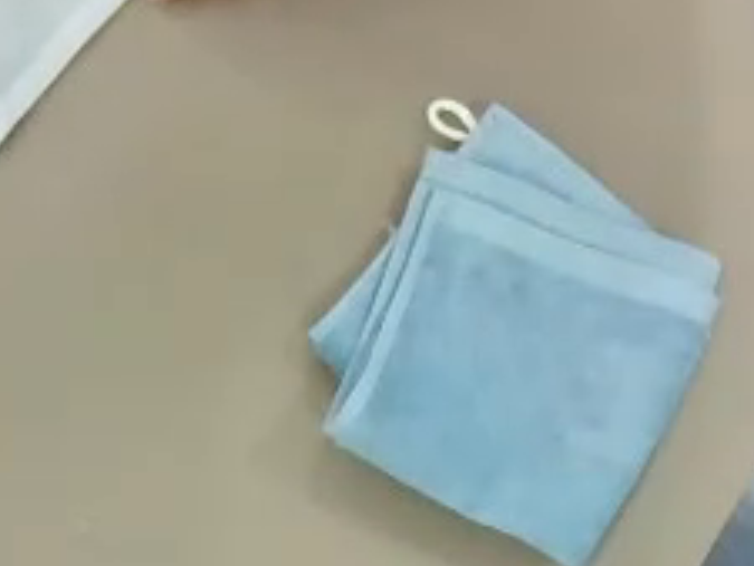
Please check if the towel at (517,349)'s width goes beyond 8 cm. yes
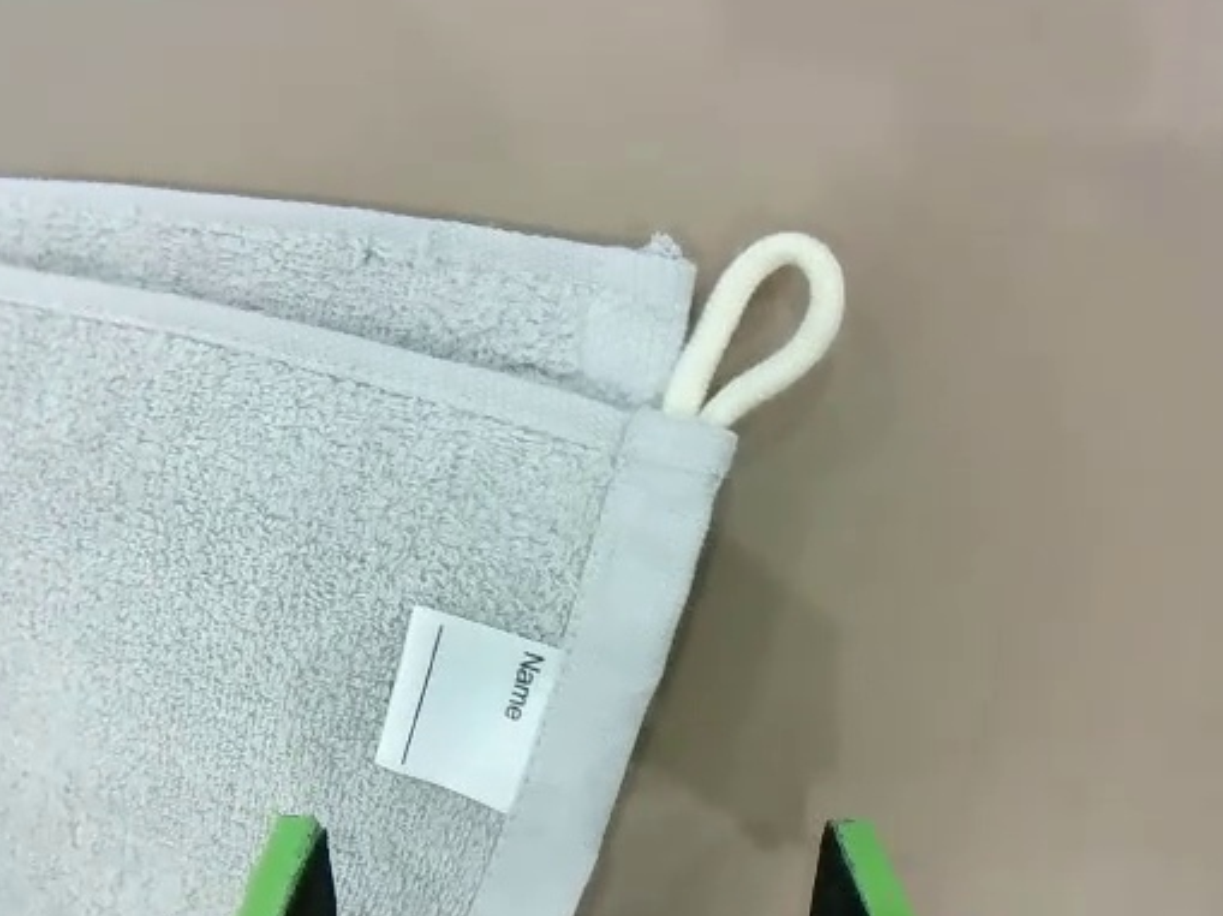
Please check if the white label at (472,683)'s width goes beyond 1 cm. yes
